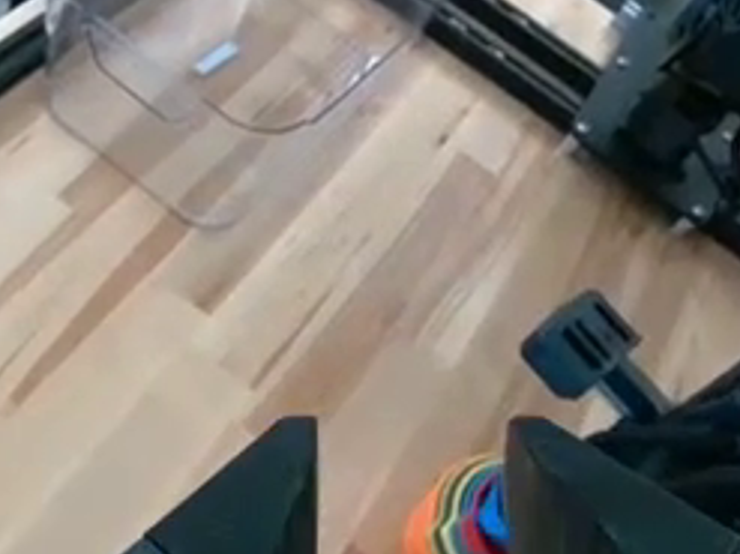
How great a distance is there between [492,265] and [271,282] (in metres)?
0.16

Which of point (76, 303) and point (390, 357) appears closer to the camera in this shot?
point (76, 303)

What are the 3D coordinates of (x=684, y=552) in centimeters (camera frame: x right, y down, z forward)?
(2.4, 2.1, 7.4)

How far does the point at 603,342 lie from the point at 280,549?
0.36 meters

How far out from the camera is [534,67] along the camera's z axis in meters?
0.78

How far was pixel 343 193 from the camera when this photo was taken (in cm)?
64.8

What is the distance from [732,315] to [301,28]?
38.6 cm

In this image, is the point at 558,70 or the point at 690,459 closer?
the point at 690,459

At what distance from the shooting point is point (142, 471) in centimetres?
49.0

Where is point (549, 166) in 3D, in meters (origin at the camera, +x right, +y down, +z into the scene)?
(0.136, -0.084, 0.745)

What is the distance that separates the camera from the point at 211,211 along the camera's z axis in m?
0.60

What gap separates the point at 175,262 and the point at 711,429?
317 millimetres

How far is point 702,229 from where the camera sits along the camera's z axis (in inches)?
30.38

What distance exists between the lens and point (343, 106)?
69.3 cm

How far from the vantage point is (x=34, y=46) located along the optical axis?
601mm

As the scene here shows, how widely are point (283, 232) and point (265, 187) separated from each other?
0.04 m

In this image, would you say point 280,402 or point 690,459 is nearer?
point 690,459

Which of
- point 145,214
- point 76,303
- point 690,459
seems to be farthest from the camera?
point 145,214

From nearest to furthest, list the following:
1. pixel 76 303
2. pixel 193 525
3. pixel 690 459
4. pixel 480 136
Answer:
pixel 193 525 → pixel 690 459 → pixel 76 303 → pixel 480 136

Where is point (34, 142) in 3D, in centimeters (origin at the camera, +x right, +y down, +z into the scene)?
(-20.1, -8.0, 57.4)

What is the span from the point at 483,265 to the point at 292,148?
0.15 metres

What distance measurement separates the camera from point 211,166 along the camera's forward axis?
616mm

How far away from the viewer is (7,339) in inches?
19.68
